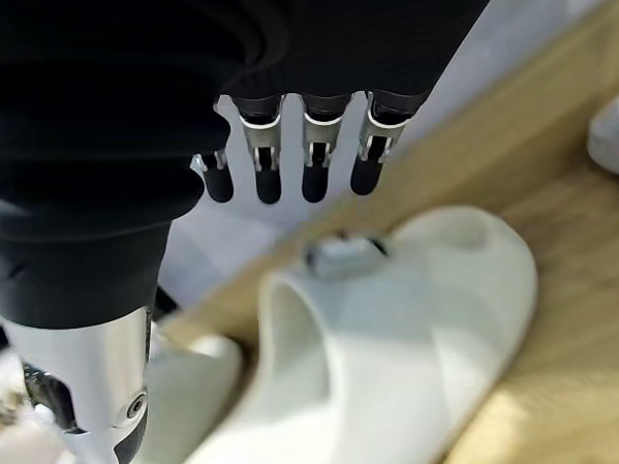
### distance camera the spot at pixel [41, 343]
~6.4 centimetres

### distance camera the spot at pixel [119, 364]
~7.4 centimetres

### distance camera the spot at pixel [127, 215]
~5.6 centimetres

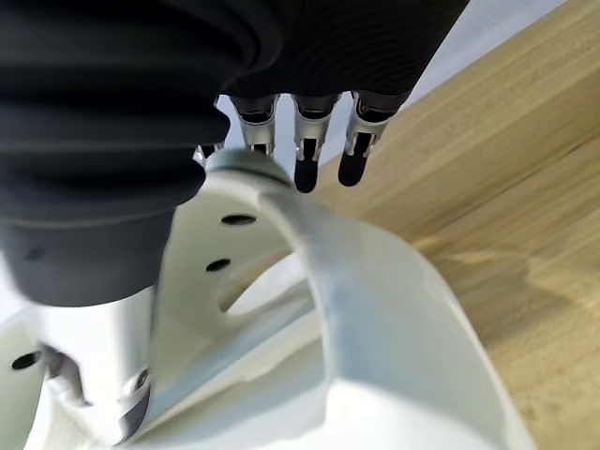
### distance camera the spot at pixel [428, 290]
~11.9 centimetres

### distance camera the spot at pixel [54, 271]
~5.9 centimetres

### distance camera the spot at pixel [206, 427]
~12.0 centimetres

